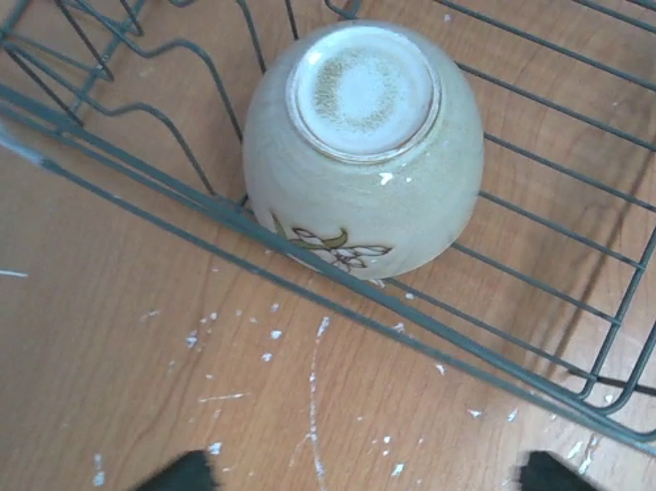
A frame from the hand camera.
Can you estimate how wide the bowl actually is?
9.8cm
